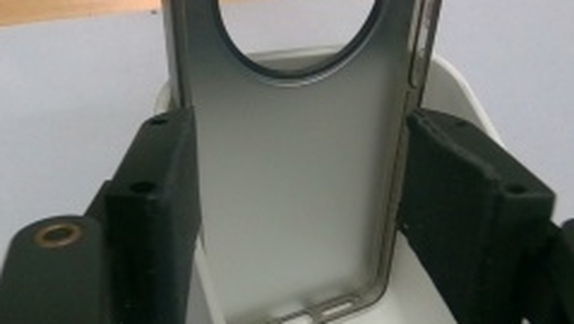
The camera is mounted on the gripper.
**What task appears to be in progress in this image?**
A gripper appears to be placing a phone case into a white container or lifting it out.

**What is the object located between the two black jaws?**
It is a translucent grey phone case with a large round cutout.

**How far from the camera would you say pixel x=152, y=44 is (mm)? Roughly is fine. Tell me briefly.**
Roughly 274 mm.

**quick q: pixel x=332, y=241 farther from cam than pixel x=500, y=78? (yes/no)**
No.

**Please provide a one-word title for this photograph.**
Grasp

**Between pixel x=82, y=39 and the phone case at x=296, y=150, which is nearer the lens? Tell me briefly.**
The phone case at x=296, y=150 is closer.

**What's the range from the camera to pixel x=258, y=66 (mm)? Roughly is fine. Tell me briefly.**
Approximately 146 mm.

